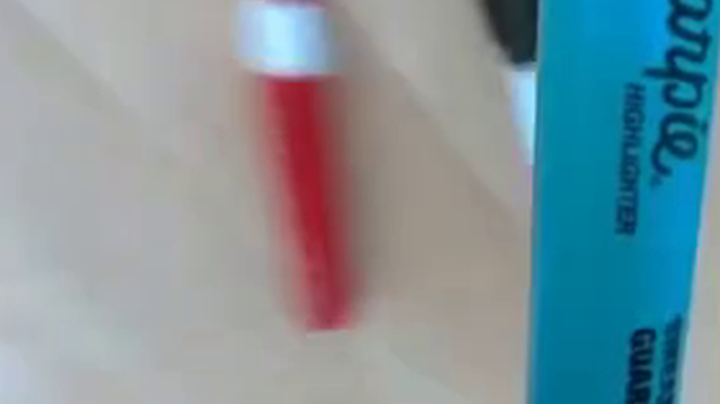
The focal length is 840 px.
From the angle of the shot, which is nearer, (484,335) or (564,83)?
(564,83)

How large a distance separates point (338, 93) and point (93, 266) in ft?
0.191

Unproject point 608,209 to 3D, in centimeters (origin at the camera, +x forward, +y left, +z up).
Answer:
(8.0, -2.4, -0.1)

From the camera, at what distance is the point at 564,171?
83 millimetres

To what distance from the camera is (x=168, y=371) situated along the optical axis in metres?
0.172

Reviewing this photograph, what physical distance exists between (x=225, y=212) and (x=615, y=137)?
9.7 cm

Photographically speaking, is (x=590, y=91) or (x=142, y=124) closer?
(x=590, y=91)

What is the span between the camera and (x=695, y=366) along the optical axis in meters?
0.152

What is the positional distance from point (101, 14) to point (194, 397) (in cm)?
7.3

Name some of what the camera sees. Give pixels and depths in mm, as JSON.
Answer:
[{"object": "light-blue marker", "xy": [621, 199], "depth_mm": 79}, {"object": "wooden bench", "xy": [1, 222], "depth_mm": 170}, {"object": "red marker", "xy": [286, 93], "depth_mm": 153}]

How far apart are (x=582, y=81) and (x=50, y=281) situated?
4.91 inches

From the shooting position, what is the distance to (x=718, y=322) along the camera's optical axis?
150mm

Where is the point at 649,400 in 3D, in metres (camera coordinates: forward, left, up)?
(0.084, -0.031, -0.021)

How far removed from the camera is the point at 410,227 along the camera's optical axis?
6.14 inches

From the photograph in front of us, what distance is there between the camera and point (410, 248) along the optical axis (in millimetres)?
157

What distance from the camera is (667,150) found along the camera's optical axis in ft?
0.257

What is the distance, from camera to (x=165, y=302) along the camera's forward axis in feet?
0.552
